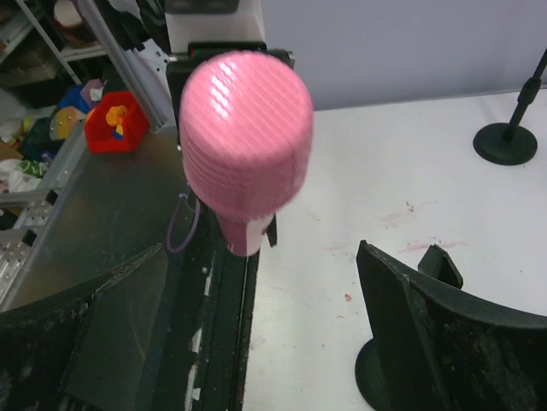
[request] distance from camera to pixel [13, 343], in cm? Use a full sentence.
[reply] Measured from the camera, pixel [13, 343] is 6.1 cm away.
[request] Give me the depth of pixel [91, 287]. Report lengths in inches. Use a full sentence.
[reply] The camera is separated from pixel [91, 287] by 3.8 in.
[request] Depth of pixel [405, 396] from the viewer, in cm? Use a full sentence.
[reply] The depth of pixel [405, 396] is 9.6 cm.
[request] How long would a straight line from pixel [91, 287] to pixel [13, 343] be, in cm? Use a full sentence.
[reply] Taking depth into account, pixel [91, 287] and pixel [13, 343] are 3.5 cm apart.
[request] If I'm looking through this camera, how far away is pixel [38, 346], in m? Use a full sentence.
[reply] From the lens, pixel [38, 346] is about 0.068 m away.
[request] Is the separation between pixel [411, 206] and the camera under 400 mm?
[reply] no
